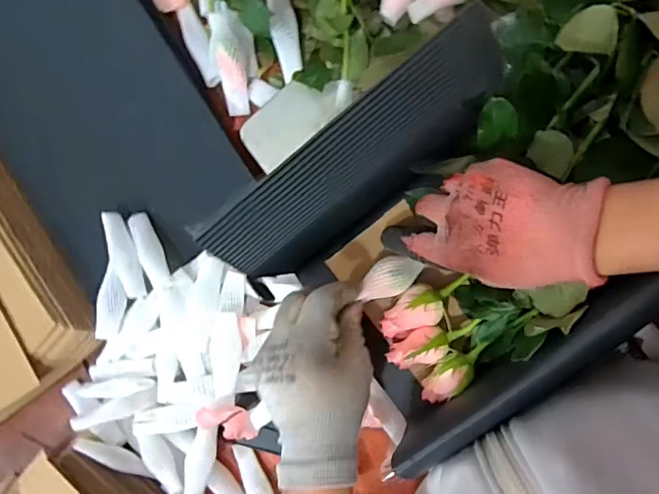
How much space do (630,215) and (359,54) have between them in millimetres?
304

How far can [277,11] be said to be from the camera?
54.2 centimetres

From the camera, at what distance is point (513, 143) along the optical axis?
377 mm

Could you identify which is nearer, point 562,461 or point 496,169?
point 562,461

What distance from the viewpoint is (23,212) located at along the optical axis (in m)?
0.593

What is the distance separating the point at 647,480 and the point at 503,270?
14.4 centimetres

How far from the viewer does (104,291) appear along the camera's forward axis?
55.1 centimetres

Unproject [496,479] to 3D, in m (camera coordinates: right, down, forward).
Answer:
(0.099, 0.139, 0.278)

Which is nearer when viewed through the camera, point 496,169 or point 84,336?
point 496,169

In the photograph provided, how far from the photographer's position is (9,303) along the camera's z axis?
0.573 m

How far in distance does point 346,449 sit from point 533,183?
0.214 meters

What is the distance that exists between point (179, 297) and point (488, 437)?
12.81 inches

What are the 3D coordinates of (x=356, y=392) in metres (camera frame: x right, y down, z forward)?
(0.019, 0.099, 0.339)

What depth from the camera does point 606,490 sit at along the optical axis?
0.212m

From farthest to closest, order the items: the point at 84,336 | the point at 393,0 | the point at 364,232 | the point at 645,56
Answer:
the point at 84,336
the point at 393,0
the point at 364,232
the point at 645,56

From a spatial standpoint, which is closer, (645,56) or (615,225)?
(615,225)

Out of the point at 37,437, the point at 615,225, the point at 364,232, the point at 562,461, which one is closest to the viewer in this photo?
the point at 562,461

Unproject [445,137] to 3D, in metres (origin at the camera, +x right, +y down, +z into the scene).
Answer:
(0.090, -0.082, 0.391)

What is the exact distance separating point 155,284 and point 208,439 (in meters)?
0.159

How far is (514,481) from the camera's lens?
266 mm

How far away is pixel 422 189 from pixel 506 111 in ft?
0.282

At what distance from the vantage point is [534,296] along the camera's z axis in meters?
0.339

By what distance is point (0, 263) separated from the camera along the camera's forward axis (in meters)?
0.576
